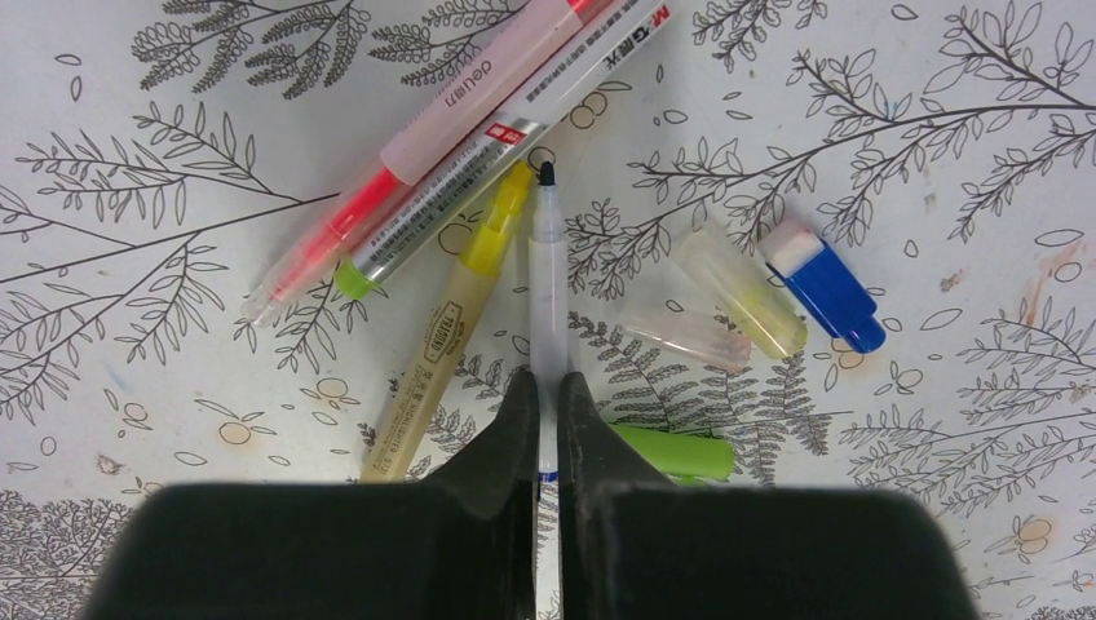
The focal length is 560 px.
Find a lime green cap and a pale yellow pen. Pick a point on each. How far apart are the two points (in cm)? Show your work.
Lime green cap: pixel (356, 284), depth ≈ 12.9 cm
Pale yellow pen: pixel (477, 268), depth ≈ 13.1 cm
Offset in the image plane ≈ 2.8 cm
Depth offset = 13.1 − 12.9 = 0.2 cm
Distance = √(offset in the image plane² + depth offset²) = √(2.8² + 0.2²) = 2.8 cm
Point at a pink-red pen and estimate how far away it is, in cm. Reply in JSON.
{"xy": [542, 32], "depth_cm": 11.2}
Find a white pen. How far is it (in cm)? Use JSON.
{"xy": [546, 238], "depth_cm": 12.8}
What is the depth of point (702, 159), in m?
0.127
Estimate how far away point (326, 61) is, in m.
0.115
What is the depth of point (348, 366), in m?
0.148
